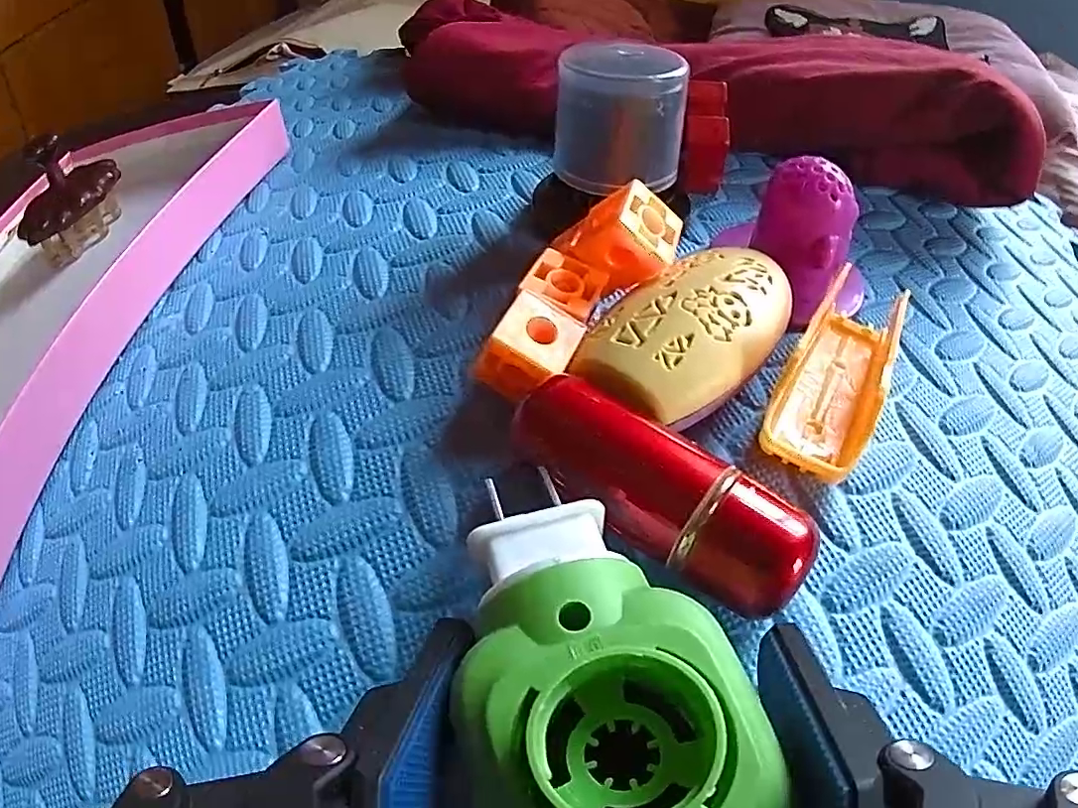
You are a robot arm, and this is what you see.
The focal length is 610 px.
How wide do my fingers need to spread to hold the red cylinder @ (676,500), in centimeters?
2.4 cm
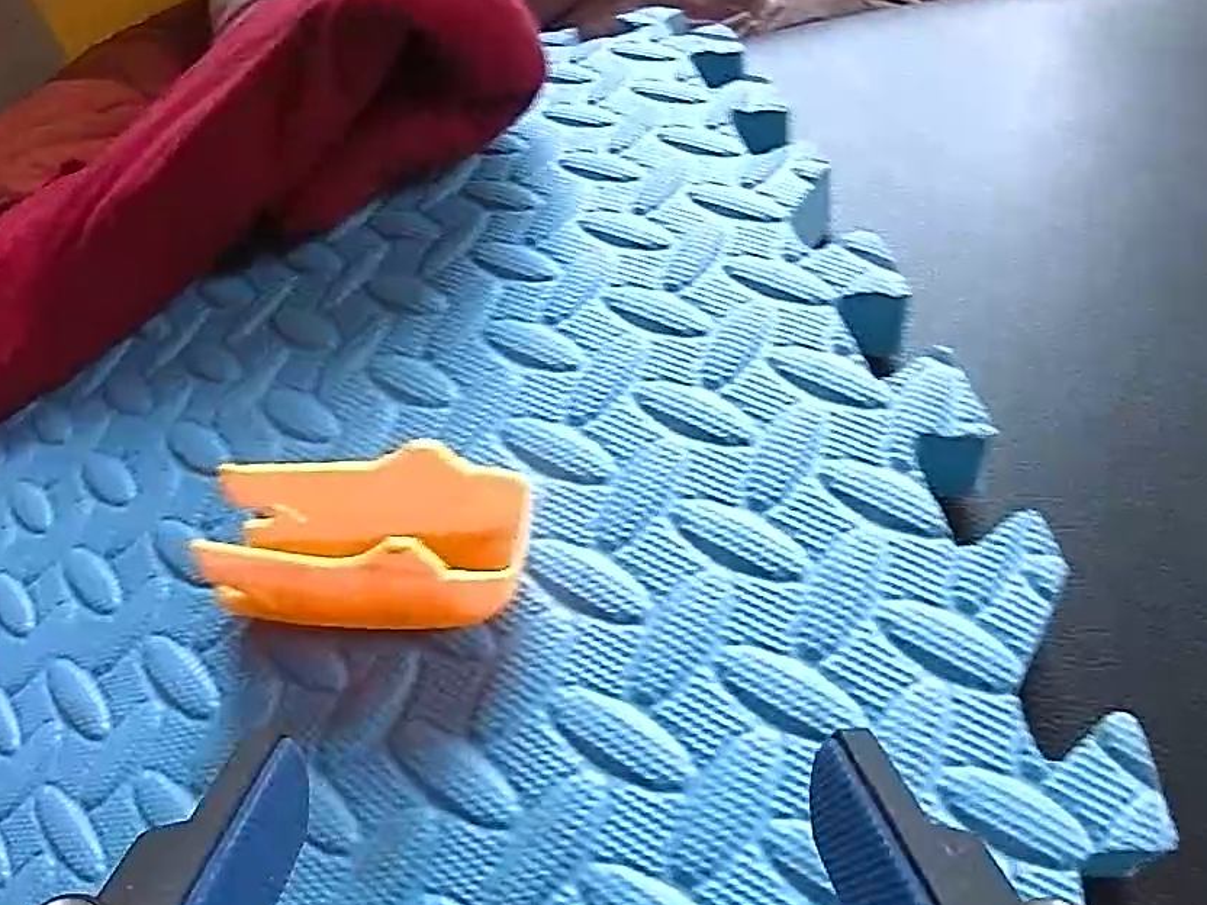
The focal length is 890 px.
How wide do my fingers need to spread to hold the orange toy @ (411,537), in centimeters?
3.2 cm
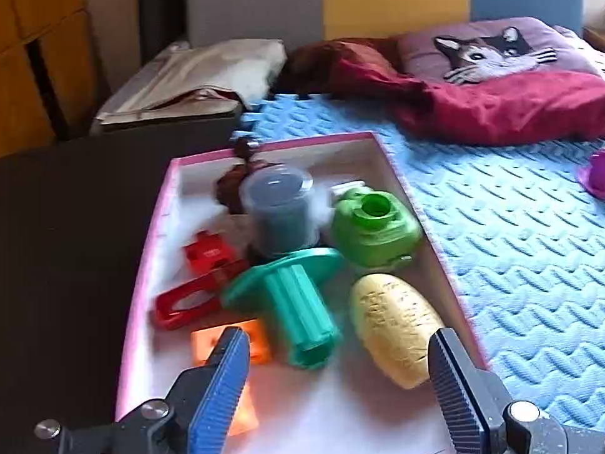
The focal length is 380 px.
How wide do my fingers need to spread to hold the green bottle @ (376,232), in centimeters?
5.8 cm
